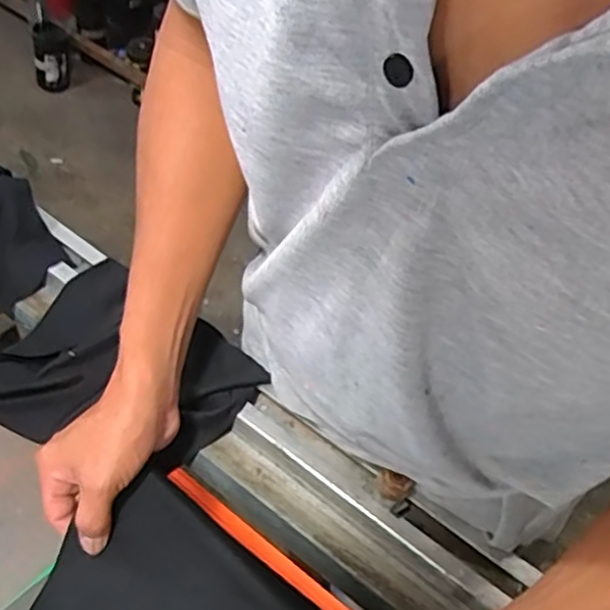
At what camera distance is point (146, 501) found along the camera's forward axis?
459 mm

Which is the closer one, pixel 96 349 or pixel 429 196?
pixel 429 196

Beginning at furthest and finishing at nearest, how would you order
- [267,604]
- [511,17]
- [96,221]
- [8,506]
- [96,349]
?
[96,221] → [96,349] → [8,506] → [267,604] → [511,17]

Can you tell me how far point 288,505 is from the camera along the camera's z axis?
1.705ft

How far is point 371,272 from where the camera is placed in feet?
1.064

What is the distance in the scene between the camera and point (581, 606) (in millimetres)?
369

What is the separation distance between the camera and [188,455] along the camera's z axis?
1.768ft

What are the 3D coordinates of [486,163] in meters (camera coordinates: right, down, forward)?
(0.061, -0.046, 0.249)

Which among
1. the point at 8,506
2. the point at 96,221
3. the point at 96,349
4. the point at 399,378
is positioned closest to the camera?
the point at 399,378

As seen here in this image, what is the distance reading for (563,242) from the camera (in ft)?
0.823

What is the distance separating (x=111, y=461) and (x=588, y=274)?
308mm

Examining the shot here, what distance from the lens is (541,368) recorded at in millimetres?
319

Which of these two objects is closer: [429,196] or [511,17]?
[511,17]

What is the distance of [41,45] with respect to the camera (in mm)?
1934

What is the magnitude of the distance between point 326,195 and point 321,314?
0.086 metres

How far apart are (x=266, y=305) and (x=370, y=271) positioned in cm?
11.4

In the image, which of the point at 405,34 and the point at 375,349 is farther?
the point at 375,349

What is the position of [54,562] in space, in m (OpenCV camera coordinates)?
(-0.179, 0.184, 0.451)

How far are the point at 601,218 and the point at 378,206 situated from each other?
90mm

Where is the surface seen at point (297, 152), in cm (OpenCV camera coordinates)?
(-0.4, -6.5, 31.3)

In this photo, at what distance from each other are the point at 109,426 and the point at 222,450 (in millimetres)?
129

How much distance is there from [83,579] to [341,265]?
0.290 metres

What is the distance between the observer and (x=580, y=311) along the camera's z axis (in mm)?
268
